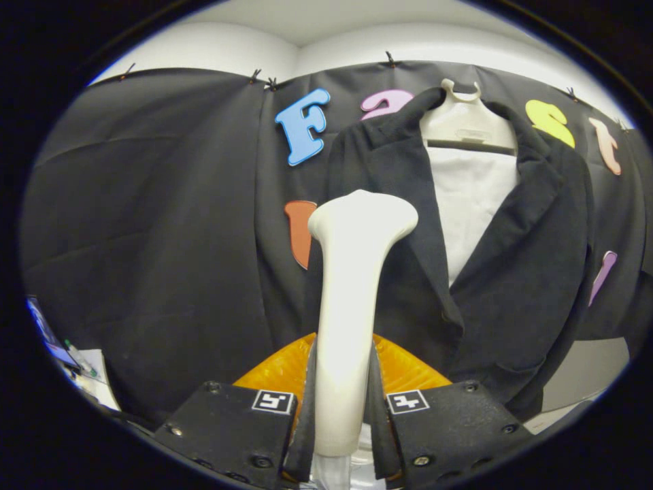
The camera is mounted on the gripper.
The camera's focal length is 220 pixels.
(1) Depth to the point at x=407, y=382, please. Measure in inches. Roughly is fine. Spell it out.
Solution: three inches
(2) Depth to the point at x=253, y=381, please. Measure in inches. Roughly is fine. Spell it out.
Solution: three inches
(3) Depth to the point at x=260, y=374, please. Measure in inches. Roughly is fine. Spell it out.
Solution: three inches
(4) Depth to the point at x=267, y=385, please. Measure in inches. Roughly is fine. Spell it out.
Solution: three inches
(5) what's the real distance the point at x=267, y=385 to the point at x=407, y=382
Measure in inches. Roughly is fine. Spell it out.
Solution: two inches
